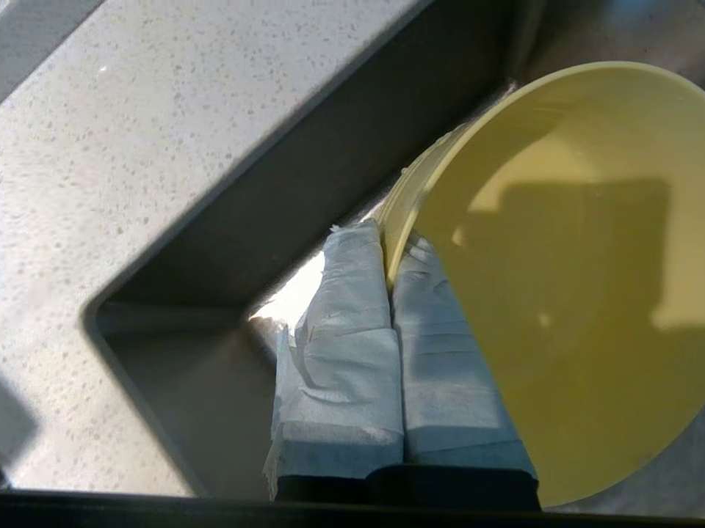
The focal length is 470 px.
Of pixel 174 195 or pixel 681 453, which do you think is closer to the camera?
pixel 174 195

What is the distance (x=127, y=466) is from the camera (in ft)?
0.90

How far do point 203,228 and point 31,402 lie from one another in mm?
154

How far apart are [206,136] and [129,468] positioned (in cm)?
20.6

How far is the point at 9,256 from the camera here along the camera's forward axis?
0.30m

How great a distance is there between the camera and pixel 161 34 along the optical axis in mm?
304

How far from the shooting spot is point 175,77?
299mm

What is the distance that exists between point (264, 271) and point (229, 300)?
0.140 ft

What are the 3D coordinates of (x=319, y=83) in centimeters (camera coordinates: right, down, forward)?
(-2.0, -10.9, 28.6)

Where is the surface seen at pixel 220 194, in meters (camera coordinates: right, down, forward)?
(-0.083, -0.043, 0.292)

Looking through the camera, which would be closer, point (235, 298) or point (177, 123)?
point (177, 123)

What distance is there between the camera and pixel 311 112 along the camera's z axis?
0.959 feet

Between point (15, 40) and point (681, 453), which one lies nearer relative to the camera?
point (15, 40)

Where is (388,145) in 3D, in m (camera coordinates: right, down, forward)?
(0.030, -0.103, 0.412)

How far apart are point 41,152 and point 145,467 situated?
0.22 meters

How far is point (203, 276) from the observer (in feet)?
1.19

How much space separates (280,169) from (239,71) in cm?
6.6

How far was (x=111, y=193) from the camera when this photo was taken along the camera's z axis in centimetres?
29.6

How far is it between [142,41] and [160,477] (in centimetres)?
27.5

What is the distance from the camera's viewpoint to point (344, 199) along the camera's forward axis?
17.34 inches

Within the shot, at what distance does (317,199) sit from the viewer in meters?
0.40
